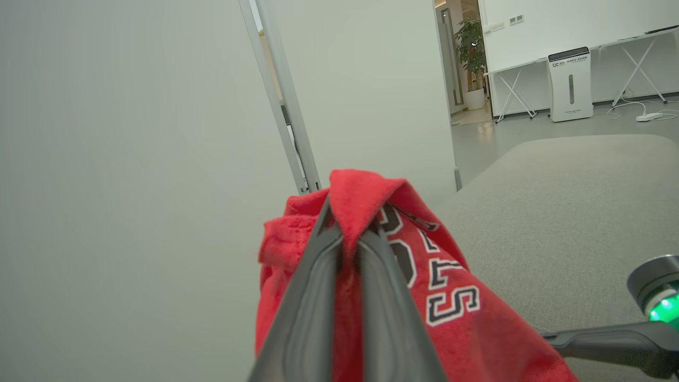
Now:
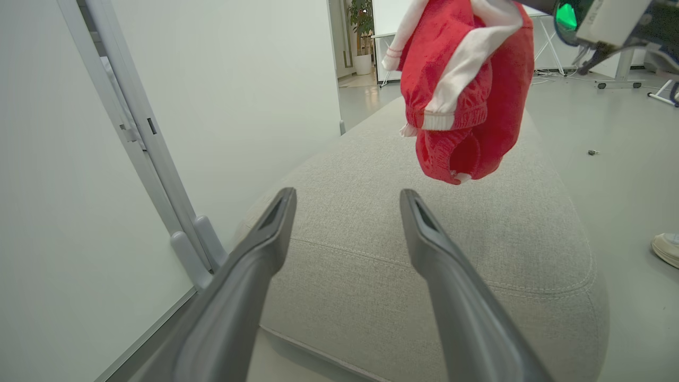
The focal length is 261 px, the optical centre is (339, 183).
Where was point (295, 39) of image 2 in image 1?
[414, 103]
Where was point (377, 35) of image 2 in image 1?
[491, 71]
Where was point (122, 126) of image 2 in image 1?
[299, 188]
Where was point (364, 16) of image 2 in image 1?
[474, 52]
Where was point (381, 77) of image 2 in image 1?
[496, 112]
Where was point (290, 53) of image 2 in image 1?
[410, 116]
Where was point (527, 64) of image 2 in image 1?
moved
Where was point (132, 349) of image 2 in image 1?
hidden
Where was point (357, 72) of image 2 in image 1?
[468, 107]
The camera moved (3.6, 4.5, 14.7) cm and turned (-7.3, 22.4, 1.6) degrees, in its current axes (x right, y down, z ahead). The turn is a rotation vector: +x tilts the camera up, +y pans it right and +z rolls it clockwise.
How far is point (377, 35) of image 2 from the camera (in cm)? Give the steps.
Match in image 1: (491, 71)
Lens distortion: small
Corrected for the turn = (491, 71) rotated by (7.3, -22.4, -1.6) degrees = (377, 44)
Parallax in y = 44 - 35 = 9 px, too small to triangulate
Depth by eye ~ 347.9 cm
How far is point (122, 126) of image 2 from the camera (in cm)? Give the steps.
Match in image 1: (299, 188)
Lens distortion: too large to triangulate
Depth by eye ~ 50.2 cm
